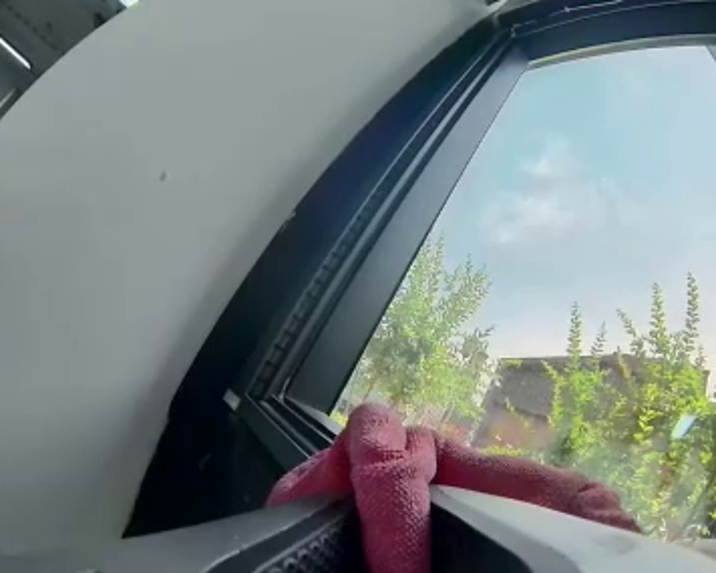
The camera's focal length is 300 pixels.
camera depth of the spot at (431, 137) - 341 mm.
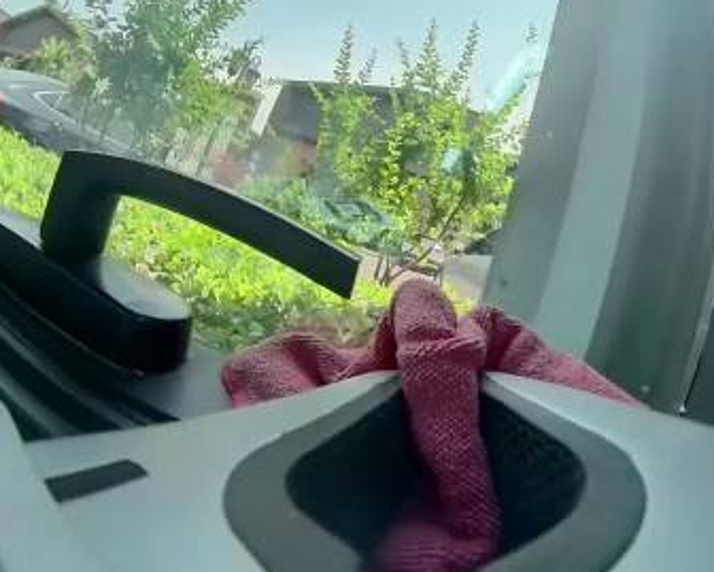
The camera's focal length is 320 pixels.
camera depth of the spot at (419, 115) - 2096 mm.
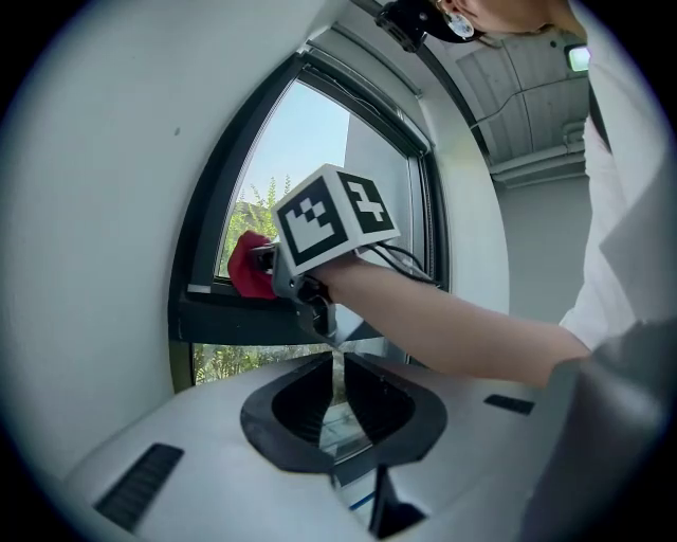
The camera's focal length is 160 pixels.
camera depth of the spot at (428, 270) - 571 mm.
